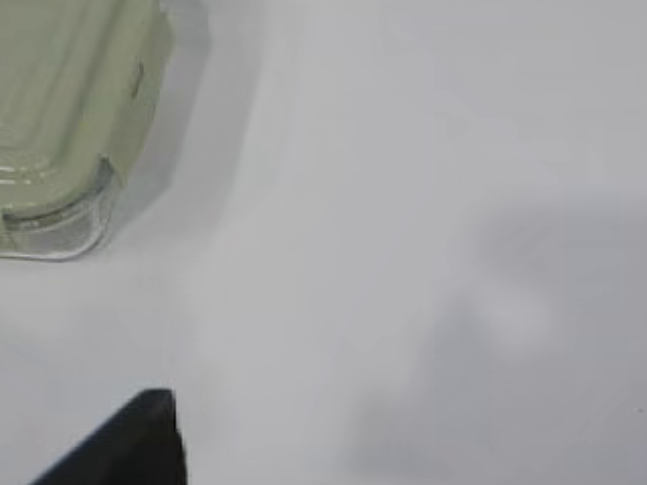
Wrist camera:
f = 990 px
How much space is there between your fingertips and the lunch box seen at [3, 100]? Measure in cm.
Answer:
32.0 cm
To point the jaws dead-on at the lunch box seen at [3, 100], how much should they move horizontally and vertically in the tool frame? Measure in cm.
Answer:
15.8 cm to the left, then 3.4 cm down
